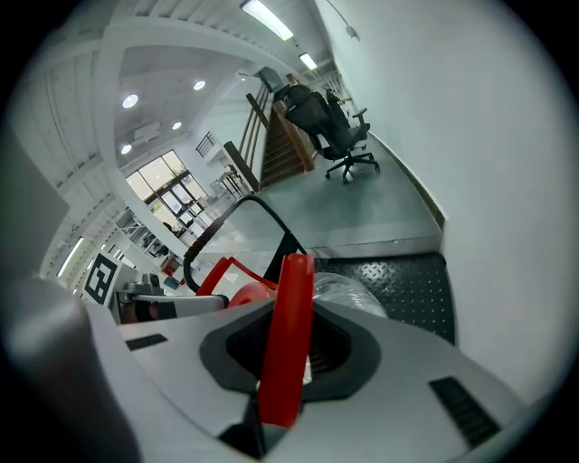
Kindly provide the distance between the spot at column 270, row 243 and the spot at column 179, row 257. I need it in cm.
~246.3 centimetres

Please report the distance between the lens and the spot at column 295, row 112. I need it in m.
~1.008 metres

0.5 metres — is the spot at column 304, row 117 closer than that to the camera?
no

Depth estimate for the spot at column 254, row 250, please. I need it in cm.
~129.6 centimetres

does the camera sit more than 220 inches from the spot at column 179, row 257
no

